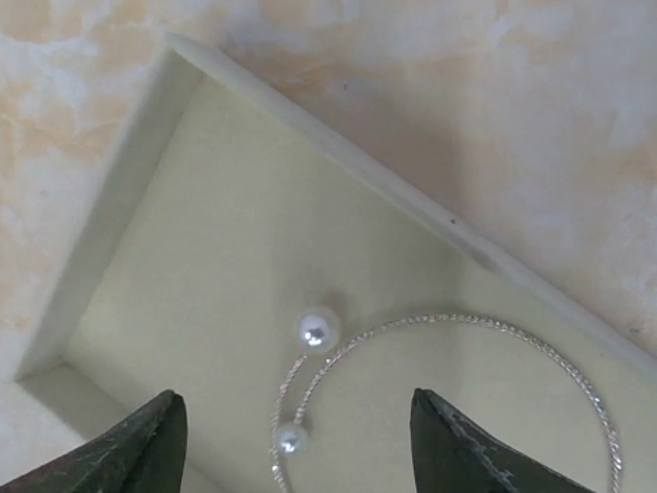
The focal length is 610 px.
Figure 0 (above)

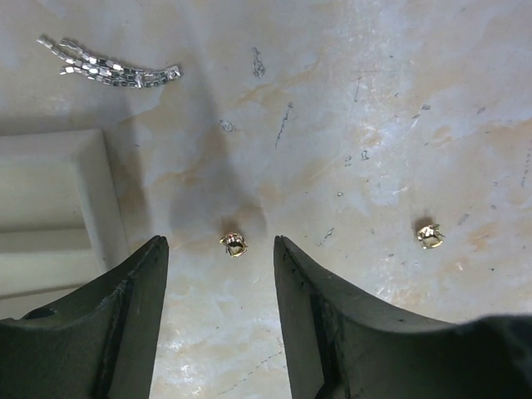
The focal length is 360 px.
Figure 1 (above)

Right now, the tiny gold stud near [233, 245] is 17 millimetres from the gripper tips.
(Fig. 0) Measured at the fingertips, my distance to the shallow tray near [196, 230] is 83 millimetres.
